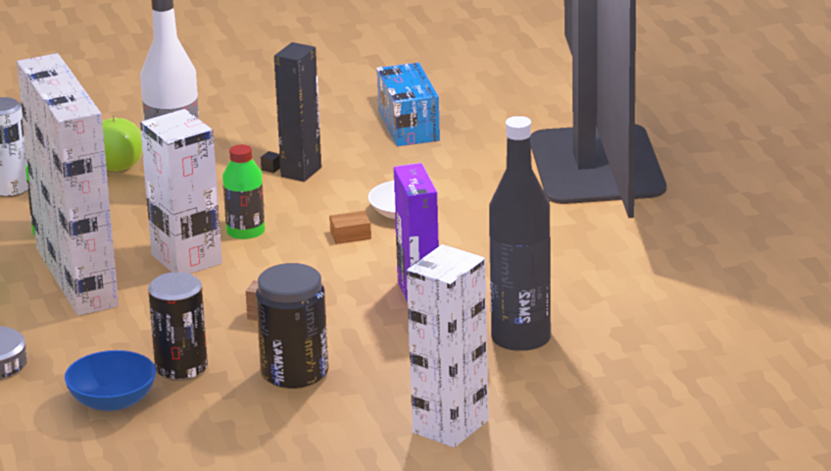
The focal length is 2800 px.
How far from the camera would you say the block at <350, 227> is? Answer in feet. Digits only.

12.4

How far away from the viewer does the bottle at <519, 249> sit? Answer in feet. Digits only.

11.3

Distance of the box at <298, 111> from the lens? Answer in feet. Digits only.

12.7

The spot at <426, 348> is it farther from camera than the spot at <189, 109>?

no

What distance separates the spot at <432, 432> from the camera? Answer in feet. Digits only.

10.9

